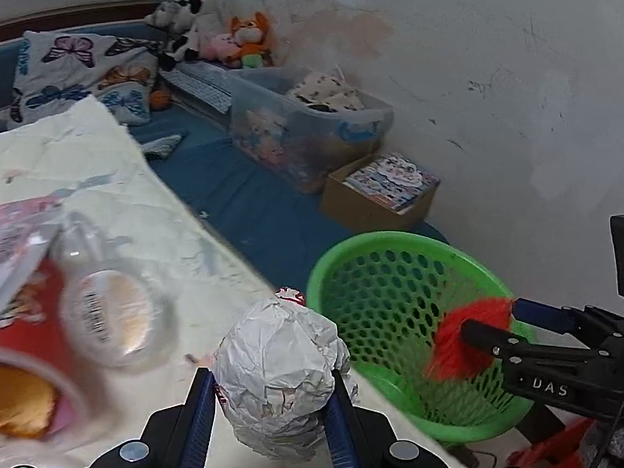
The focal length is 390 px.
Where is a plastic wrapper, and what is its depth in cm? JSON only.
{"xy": [274, 364], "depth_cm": 10.7}
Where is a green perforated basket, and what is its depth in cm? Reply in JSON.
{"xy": [385, 288], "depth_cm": 48.6}
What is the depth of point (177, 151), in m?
1.113
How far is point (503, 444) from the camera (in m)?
0.892
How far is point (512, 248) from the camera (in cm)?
82.8
